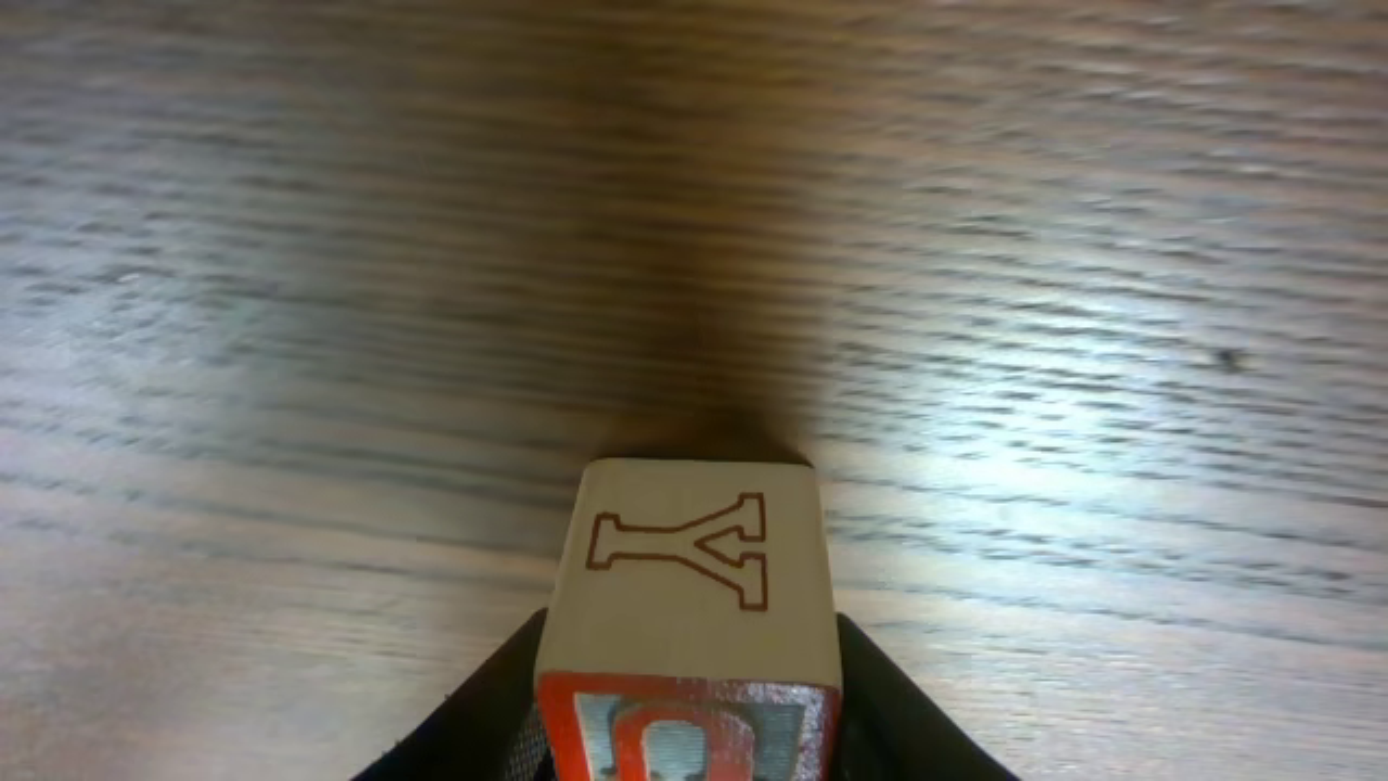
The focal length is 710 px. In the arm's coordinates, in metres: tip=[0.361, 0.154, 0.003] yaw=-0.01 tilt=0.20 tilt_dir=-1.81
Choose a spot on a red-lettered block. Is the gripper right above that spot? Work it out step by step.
Red-lettered block: pixel (686, 669)
Where the gripper would land: (690, 576)
Gap right in the image ≈ 0.001 m
Gap up in the image ≈ 0.022 m, after correcting for the viewing angle (in raw pixels, the point is below the landing spot)
Image right, in the arm's axes = (cos(yaw), sin(yaw)) = (cos(-0.01), sin(-0.01)) = (1.000, -0.010)
Image up, in the arm's axes = (-sin(yaw), cos(yaw)) = (0.010, 1.000)
Move = gap right · image right + gap up · image up = 0.001 · (1.000, -0.010) + 0.022 · (0.010, 1.000) = (0.001, 0.022) m
Goal = tip + move = (0.361, 0.154) + (0.001, 0.022) = (0.362, 0.176) m
Distance to move = √(0.001² + 0.022²) = 0.022 m
Lined up (within 0.02 m)? 0.022 ≥ 0.02, so no
